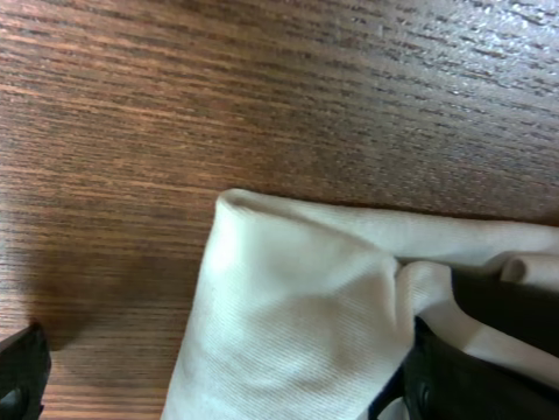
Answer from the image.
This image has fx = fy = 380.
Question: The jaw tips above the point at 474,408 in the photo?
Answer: yep

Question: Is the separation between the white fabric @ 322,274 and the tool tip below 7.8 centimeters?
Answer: yep

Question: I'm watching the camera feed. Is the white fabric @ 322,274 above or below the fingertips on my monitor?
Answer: above

